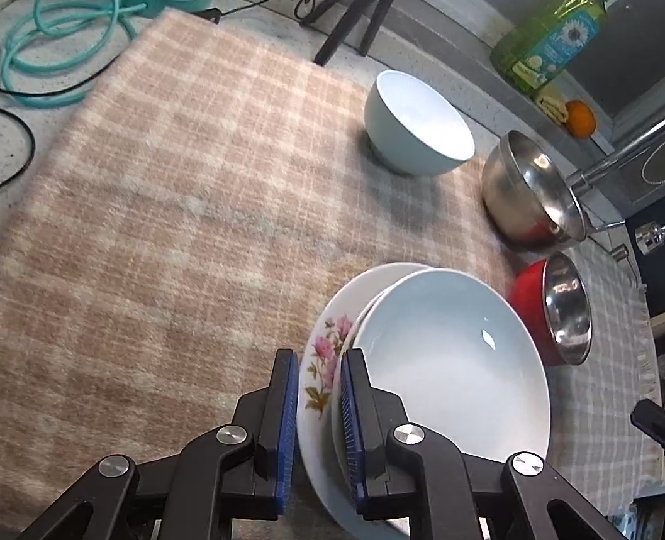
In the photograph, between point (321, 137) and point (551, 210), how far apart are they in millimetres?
293

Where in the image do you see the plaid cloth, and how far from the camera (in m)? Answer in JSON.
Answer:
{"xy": [138, 251], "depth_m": 0.207}

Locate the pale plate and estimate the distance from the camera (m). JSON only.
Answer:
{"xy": [452, 364], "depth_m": 0.262}

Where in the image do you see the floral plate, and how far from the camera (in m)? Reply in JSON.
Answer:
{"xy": [323, 364], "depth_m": 0.209}

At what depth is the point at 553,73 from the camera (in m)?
0.463

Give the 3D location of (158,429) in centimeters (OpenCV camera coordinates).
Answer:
(-9.1, 8.5, 17.7)

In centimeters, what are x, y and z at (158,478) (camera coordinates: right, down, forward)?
(-3.6, 4.4, 6.7)

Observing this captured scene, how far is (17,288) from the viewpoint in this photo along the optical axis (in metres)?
0.161

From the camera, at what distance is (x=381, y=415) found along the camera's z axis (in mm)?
89

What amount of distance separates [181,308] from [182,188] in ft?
0.262

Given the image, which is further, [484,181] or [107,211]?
[484,181]

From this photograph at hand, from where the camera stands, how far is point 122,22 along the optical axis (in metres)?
0.300

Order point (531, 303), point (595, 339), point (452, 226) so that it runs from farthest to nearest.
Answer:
point (595, 339) → point (452, 226) → point (531, 303)

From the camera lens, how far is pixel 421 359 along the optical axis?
0.824 ft

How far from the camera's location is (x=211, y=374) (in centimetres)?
20.2

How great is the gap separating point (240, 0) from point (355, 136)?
281 millimetres

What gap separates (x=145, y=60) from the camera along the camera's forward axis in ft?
0.836

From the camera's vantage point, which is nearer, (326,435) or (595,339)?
(326,435)

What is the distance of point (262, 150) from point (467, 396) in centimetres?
23.7

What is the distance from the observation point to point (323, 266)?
0.268 meters
